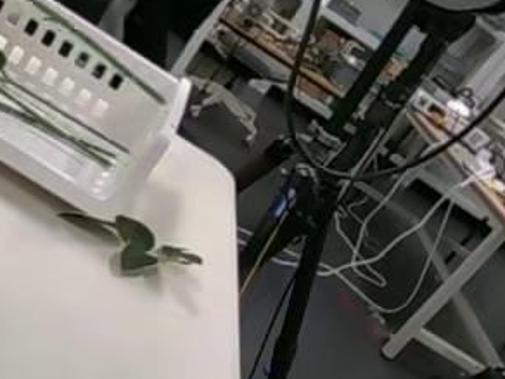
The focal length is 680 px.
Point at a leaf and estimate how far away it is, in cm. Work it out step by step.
Position in the image: (139, 236)
Edge pixels: (117, 226), (154, 244)
Size in the image = sqrt((154 - 117)**2 + (244 - 226)**2) = 41 px
Physical size ~ 4.3 cm
Distance = focal length * physical size / size in the image = 680 * 4.3 / 41 = 71.3 cm
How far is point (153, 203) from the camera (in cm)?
79.9
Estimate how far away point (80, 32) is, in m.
0.83
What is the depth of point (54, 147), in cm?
74.7
